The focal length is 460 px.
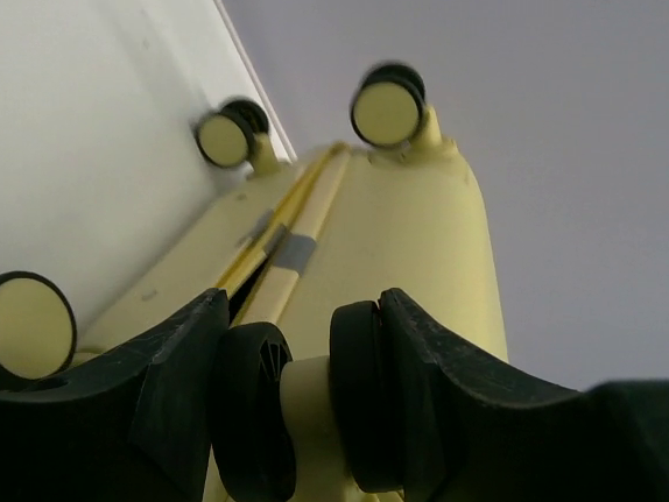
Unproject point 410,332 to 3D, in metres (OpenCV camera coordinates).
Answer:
(0.017, 0.019, 0.105)

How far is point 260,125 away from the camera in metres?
0.409

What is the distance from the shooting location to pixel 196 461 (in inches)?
4.34

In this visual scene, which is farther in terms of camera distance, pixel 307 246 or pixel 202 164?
pixel 202 164

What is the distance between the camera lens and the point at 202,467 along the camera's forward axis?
0.114m

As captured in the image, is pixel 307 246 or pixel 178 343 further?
pixel 307 246

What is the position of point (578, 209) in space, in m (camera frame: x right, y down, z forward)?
(0.318, -0.055, 0.597)

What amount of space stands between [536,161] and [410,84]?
0.991ft

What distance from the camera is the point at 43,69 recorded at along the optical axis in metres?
0.276

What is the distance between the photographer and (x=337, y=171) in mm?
335

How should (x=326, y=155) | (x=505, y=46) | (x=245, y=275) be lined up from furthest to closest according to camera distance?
(x=505, y=46) → (x=326, y=155) → (x=245, y=275)

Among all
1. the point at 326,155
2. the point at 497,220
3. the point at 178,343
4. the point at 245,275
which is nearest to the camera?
the point at 178,343

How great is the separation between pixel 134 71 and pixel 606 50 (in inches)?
17.68

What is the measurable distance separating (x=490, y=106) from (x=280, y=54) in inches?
9.84

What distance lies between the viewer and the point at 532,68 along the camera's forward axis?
48.6cm

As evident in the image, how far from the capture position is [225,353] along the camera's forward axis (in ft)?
0.394

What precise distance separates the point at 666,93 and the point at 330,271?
1.494ft

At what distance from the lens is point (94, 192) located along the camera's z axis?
0.986ft

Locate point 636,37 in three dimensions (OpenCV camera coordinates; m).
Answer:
(0.296, -0.209, 0.447)

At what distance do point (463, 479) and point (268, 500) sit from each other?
0.062 meters

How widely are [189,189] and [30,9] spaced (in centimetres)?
16.4

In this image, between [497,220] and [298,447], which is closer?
[298,447]

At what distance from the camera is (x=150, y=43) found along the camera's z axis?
369 mm
